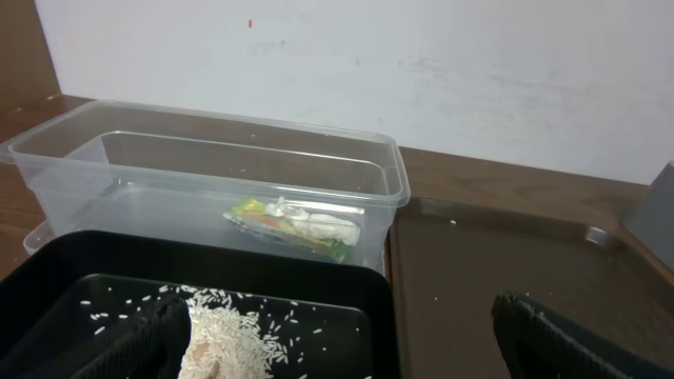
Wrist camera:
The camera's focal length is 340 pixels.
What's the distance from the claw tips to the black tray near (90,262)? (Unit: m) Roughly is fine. 0.29 m.
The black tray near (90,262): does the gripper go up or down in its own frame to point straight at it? Down.
